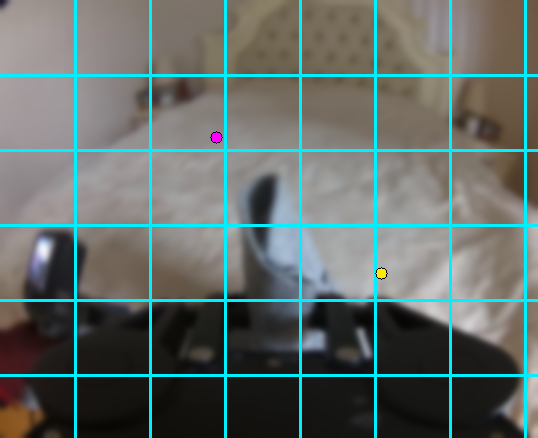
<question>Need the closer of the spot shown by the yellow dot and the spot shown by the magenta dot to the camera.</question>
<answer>the spot shown by the yellow dot</answer>
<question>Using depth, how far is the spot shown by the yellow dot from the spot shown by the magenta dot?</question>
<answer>31.9 in</answer>
